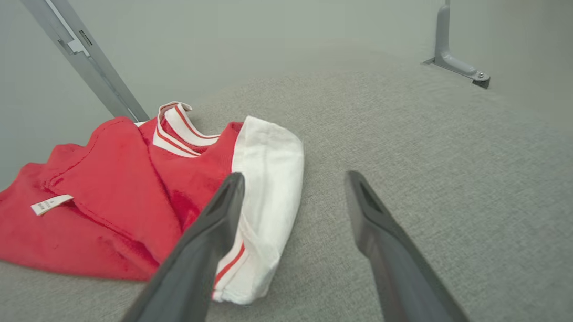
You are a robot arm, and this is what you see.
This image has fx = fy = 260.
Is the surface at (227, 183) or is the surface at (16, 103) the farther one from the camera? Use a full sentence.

Of the two, the surface at (227, 183) and the surface at (16, 103), the farther is the surface at (16, 103).

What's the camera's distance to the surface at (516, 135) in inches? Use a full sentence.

The camera is separated from the surface at (516, 135) by 7.9 in.

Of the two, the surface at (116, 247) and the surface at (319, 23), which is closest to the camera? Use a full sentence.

When the surface at (116, 247) and the surface at (319, 23) are compared by distance to the camera, the closer is the surface at (116, 247).

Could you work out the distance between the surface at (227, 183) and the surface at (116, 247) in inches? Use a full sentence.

The vector from the surface at (227, 183) to the surface at (116, 247) has a length of 5.6 in.

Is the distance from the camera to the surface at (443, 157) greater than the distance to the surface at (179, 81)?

No

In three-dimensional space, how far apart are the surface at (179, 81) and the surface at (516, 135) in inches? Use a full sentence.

A straight line from the surface at (179, 81) to the surface at (516, 135) would be 27.9 in long.

